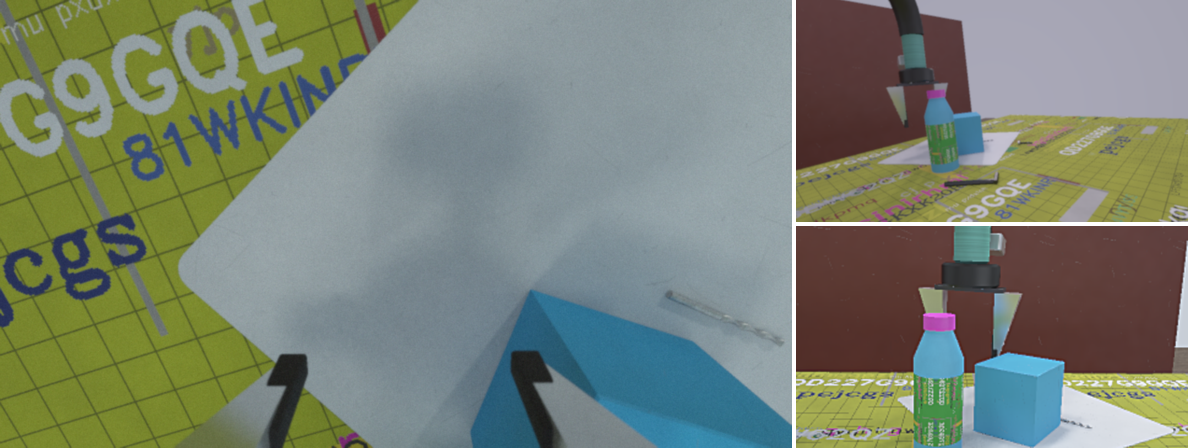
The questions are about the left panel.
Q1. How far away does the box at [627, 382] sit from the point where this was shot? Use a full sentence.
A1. The z-distance from the camera to the box at [627, 382] is 0.147 meters.

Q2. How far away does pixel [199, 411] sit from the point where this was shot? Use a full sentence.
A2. The z-distance from the camera to pixel [199, 411] is 0.228 meters.

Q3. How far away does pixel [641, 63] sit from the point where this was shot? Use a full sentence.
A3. The z-distance from the camera to pixel [641, 63] is 0.185 meters.

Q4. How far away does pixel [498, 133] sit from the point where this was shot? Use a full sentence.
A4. The z-distance from the camera to pixel [498, 133] is 0.193 meters.

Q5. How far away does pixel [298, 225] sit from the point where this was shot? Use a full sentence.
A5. The z-distance from the camera to pixel [298, 225] is 0.204 meters.

